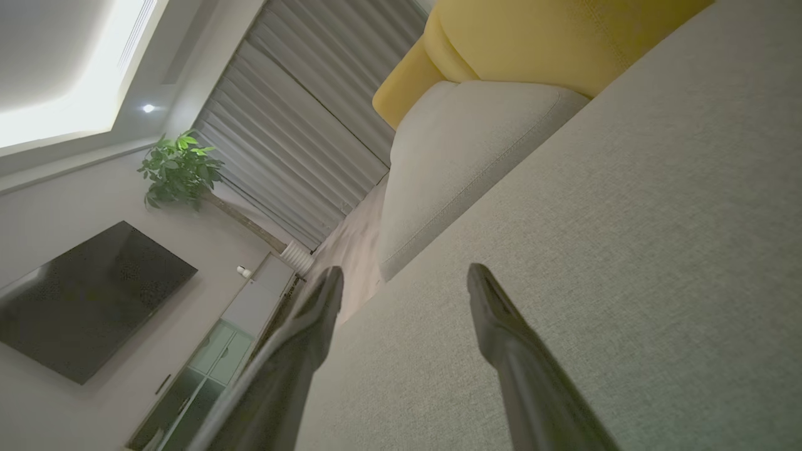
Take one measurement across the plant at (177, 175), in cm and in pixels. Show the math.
True size ≈ 75.0 cm
Edges: (154, 207), (198, 147)
Size in pixels = √((198 − 154)² + (207 − 147)²) = 74 px
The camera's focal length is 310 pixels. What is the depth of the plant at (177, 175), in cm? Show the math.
Distance from the camera = focal length × true size / size in pixels = 310 × 75.0 / 74 = 314.2 cm
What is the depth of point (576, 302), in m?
0.205
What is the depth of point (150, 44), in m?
2.587
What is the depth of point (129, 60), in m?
2.411
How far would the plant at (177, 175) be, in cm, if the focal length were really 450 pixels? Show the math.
Distance from the camera = focal length × true size / size in pixels = 450 × 75.0 / 74 = 456.1 cm
